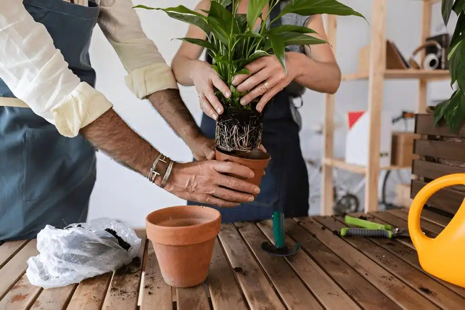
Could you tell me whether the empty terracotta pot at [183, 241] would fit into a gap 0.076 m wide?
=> no
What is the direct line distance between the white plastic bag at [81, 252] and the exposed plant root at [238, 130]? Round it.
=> 0.4 m
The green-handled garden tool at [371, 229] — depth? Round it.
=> 1.3 m
